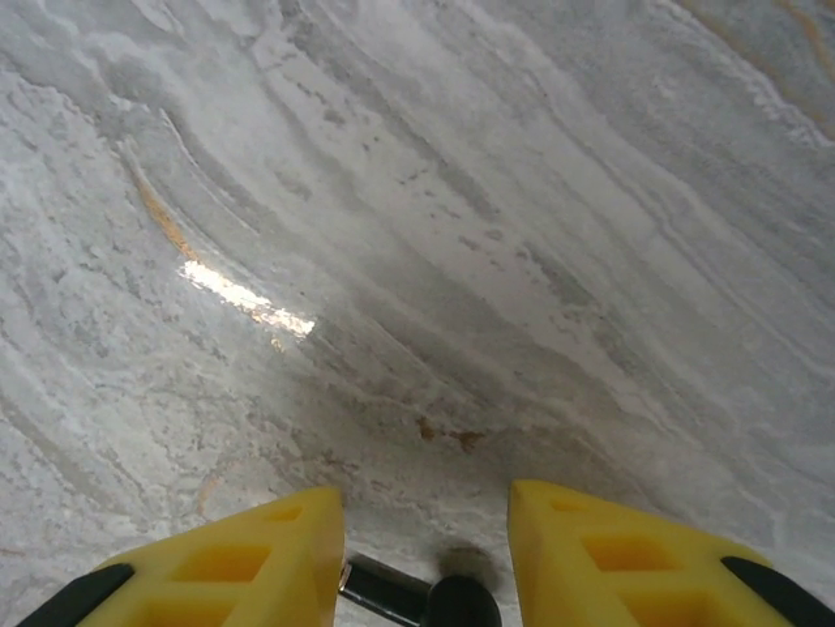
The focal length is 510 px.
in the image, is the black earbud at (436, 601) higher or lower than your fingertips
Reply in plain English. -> The black earbud at (436, 601) is lower in the image.
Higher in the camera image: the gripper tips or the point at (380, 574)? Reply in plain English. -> In the camera image, the gripper tips appear higher than the point at (380, 574).
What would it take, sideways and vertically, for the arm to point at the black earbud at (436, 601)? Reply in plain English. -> Jog 2 mm right and 16 mm down.
